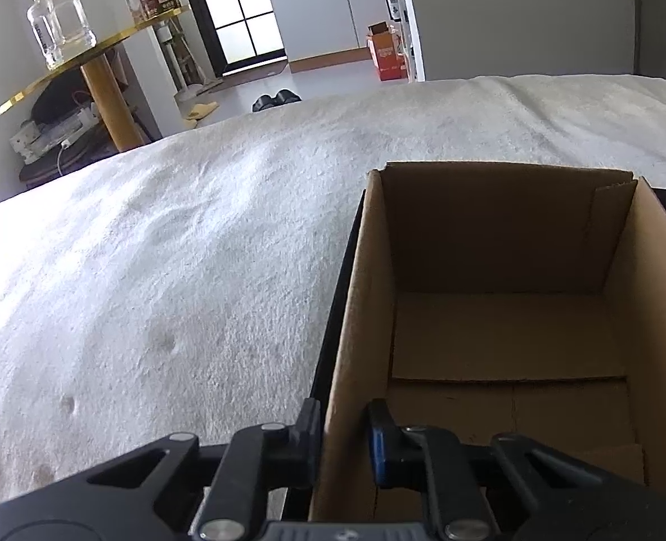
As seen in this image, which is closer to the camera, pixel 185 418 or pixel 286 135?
pixel 185 418

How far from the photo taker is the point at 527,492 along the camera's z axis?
0.063 metres

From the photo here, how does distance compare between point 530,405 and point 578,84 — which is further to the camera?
point 578,84

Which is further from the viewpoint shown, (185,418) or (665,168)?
(665,168)

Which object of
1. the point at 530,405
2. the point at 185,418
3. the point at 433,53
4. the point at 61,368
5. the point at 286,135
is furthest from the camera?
the point at 433,53

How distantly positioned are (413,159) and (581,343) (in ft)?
0.917

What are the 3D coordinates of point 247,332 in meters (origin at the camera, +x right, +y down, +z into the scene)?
(-0.057, 0.040, 0.270)

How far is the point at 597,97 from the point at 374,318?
1.713 ft

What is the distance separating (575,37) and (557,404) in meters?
1.530

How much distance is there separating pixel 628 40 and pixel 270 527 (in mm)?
1768

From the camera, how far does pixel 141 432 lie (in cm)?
22.5

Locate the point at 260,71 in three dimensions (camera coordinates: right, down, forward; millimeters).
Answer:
(-509, -1396, 2658)

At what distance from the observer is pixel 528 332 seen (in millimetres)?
206

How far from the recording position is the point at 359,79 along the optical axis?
202.9cm

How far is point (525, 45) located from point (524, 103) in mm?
1030

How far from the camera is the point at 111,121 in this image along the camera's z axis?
878 mm

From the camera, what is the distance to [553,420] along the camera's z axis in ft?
0.556

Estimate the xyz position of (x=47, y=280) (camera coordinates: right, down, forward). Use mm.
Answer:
(-348, 4, 423)

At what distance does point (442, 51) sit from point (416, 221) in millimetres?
1350

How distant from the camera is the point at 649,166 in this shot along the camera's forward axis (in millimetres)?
326

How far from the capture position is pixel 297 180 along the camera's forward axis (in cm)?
43.9

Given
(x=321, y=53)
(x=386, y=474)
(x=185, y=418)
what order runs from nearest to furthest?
1. (x=386, y=474)
2. (x=185, y=418)
3. (x=321, y=53)

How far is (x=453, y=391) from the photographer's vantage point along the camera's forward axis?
0.197 meters
